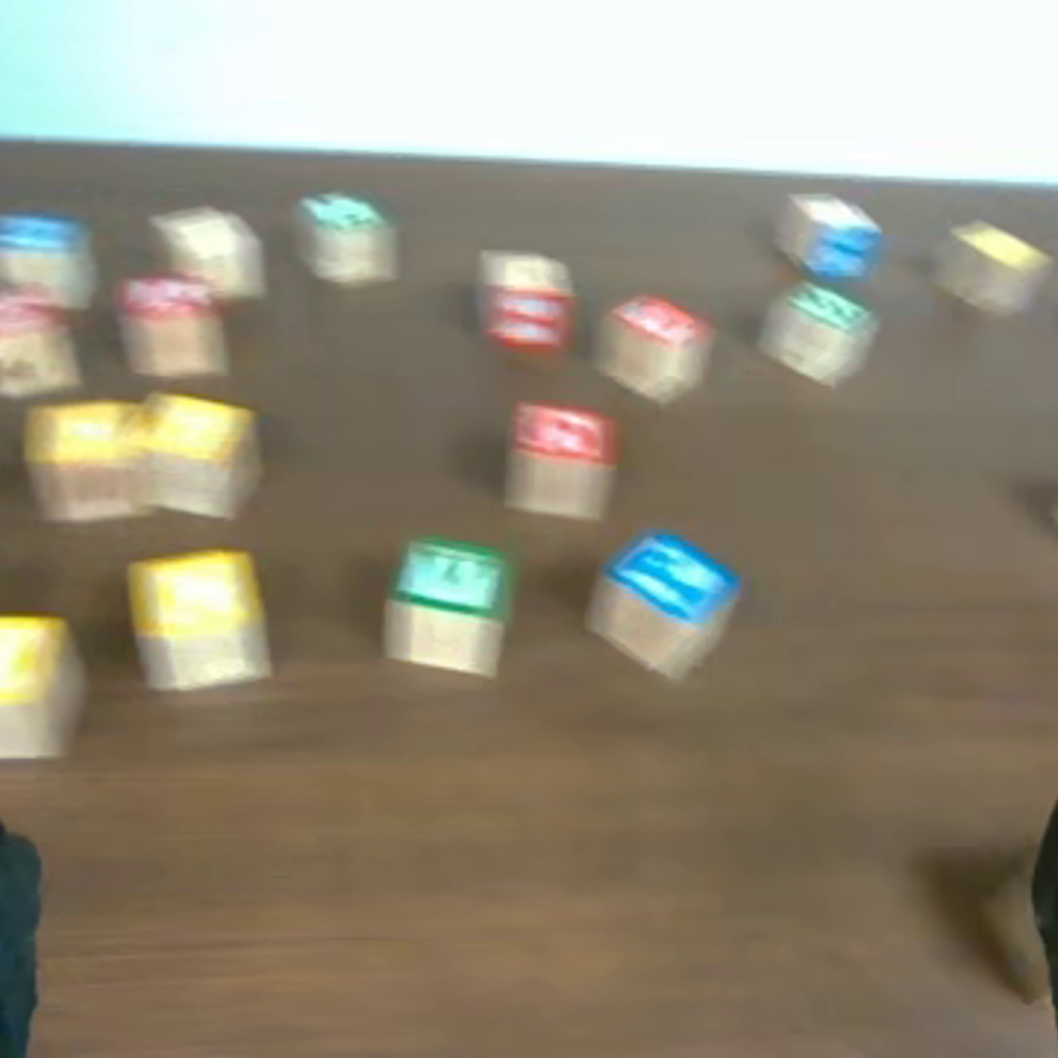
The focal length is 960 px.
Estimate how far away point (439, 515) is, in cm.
37.5
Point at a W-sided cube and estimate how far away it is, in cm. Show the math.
Position in the image: (451, 601)
Endpoints: (438, 664), (459, 543)
Apparent span = √((459 - 438)² + (664 - 543)²) = 123 px
Real span ≈ 4.1 cm
Distance = focal length × real span / apparent span = 960 × 4.1 / 123 = 32.0 cm
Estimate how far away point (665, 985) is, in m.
0.26
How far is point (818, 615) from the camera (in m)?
0.36
